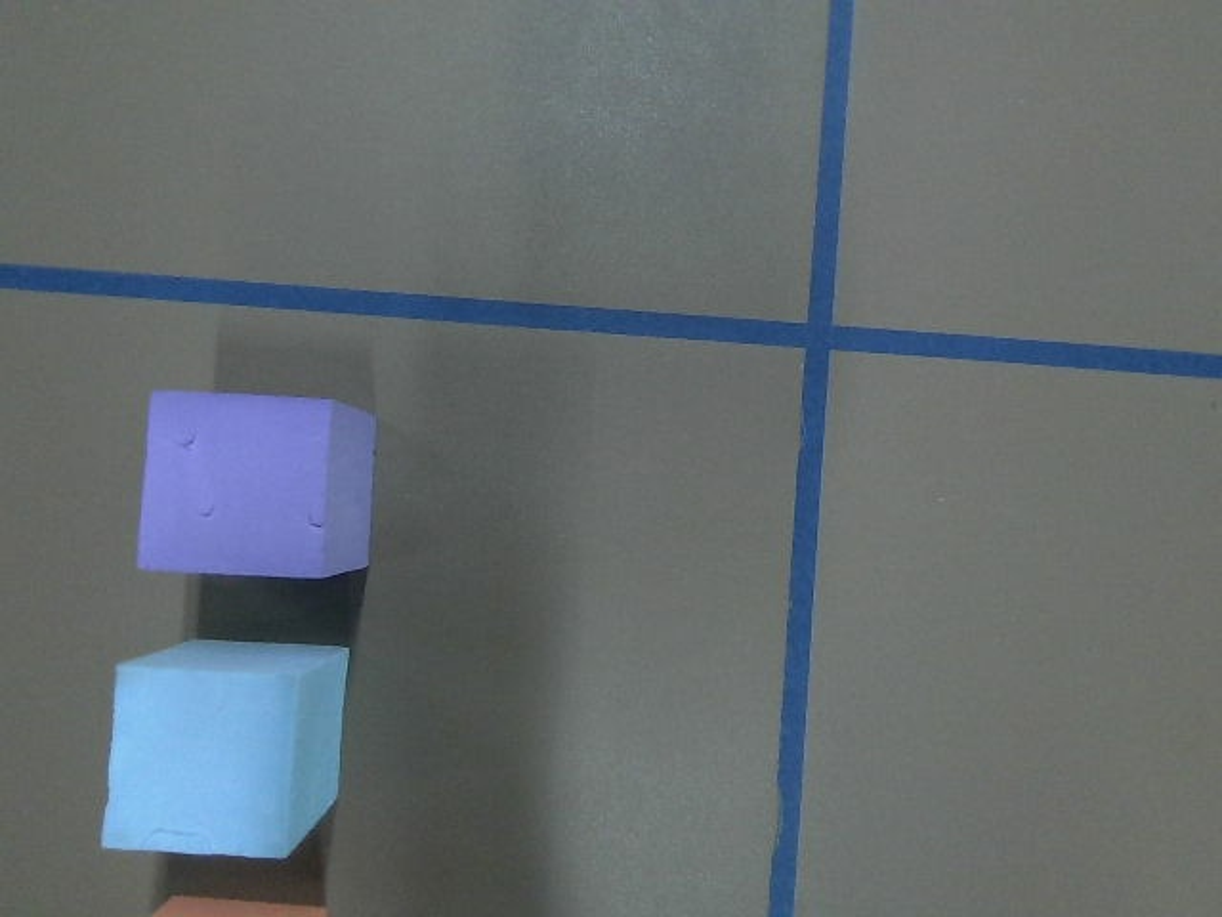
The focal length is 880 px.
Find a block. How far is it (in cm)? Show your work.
Pixel: (256, 478)
Endpoints: (143, 479), (370, 492)
Apparent size = sqrt((370 - 143)^2 + (492 - 479)^2) = 227 px
Physical size ≈ 7.9 cm
Distance = focal length * physical size / apparent size = 880 * 7.9 / 227 = 30.6 cm
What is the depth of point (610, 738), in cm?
35.0
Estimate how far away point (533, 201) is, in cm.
36.0
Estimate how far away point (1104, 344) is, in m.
0.362
